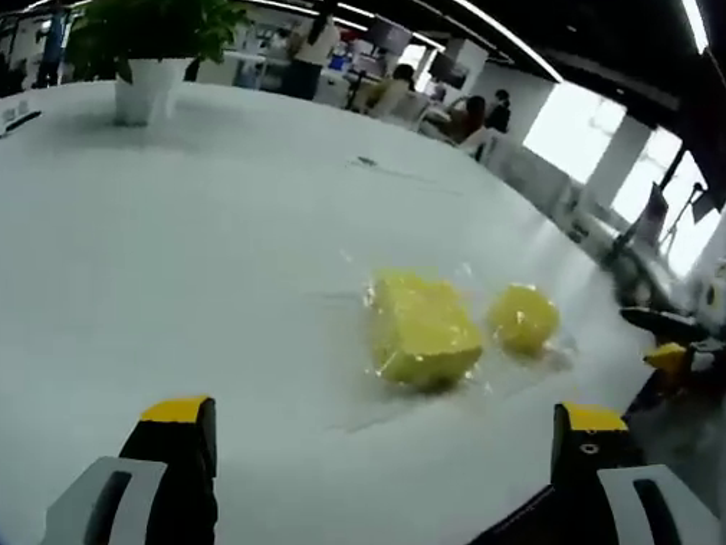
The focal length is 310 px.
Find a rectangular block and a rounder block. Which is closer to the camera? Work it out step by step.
Rectangular block: at (424, 330), depth ≈ 20.8 cm
Rounder block: at (525, 315), depth ≈ 28.1 cm
Compare the depths: 20.8 < 28.1
Closer to the camera: rectangular block
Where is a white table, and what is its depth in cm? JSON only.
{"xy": [125, 275], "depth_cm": 17.3}
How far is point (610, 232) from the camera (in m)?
1.92
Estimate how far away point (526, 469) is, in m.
0.18
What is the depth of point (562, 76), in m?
4.12
